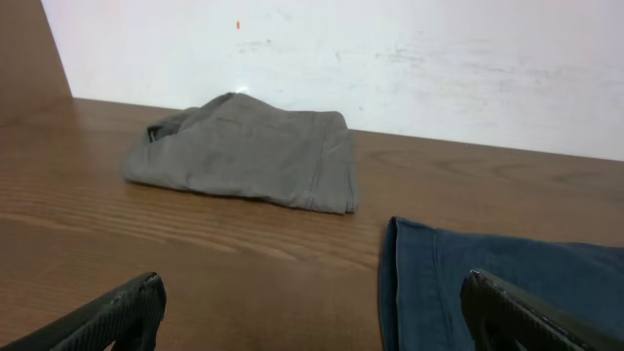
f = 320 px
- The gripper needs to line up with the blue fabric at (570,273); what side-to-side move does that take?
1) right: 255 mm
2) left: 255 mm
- 1) right: 255 mm
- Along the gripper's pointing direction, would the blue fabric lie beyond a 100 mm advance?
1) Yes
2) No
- 1) Yes
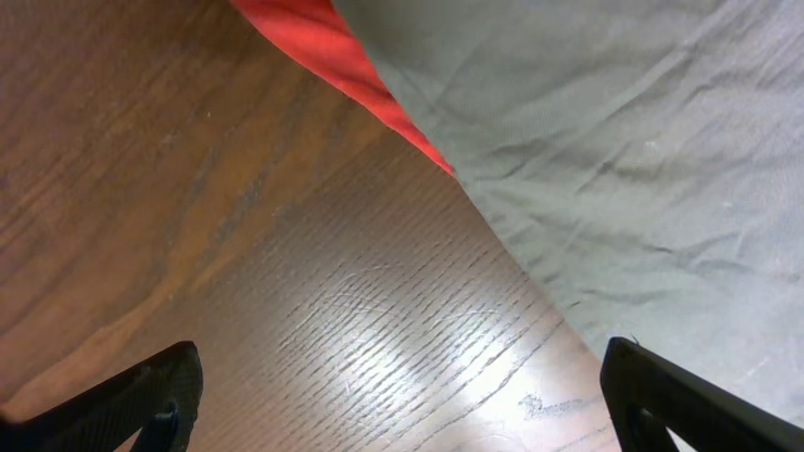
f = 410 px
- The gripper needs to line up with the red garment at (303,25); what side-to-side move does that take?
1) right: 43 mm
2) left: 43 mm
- 2) left: 43 mm
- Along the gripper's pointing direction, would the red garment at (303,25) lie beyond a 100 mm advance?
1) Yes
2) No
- 1) Yes
